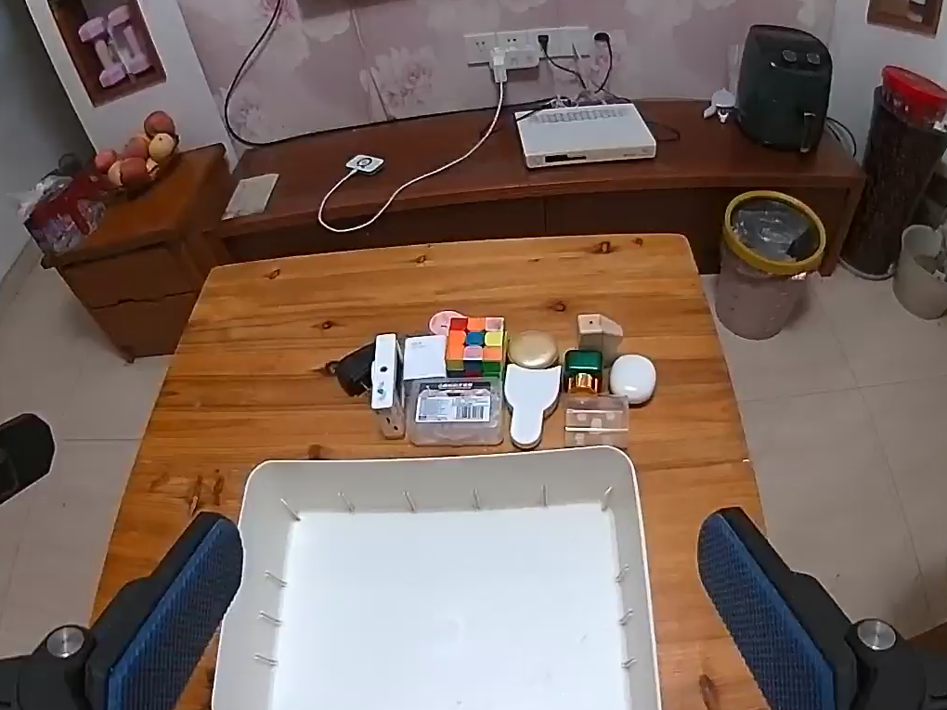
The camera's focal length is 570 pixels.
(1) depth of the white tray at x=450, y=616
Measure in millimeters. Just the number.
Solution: 433
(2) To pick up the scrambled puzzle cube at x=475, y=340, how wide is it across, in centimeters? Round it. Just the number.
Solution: 6
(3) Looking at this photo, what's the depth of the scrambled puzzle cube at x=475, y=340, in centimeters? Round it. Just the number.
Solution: 55
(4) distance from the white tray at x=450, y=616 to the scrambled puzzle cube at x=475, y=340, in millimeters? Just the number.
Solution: 255
